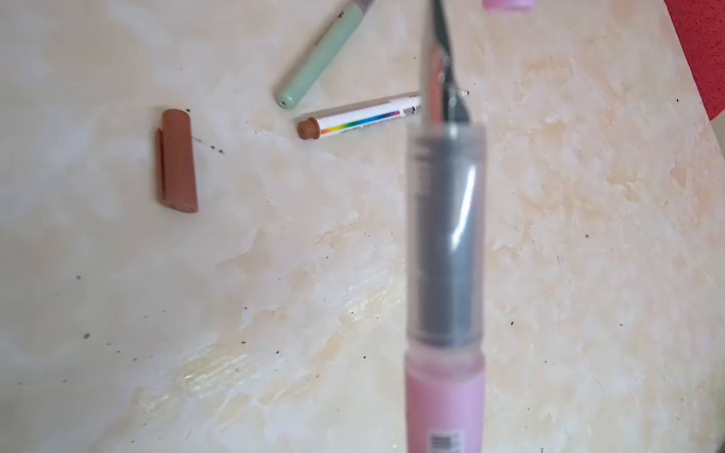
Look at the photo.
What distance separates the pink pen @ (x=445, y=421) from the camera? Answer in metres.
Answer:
0.056
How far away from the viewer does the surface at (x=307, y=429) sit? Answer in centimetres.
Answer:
20.7
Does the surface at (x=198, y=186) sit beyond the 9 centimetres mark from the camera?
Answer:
Yes.
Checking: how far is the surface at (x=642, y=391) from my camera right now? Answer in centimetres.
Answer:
31.9
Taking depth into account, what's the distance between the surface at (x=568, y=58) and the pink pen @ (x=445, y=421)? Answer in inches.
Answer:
16.6
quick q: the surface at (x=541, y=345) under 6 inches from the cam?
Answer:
No.
